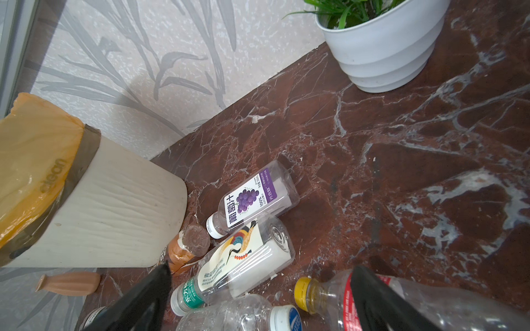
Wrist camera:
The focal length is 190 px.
In the image, the white flower pot at column 381, row 51 is, relative to the white-labelled plastic bottle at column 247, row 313, on the right.
Toward the white flower pot at column 381, row 51, the white-labelled plastic bottle must move in the image in this vertical direction: up.
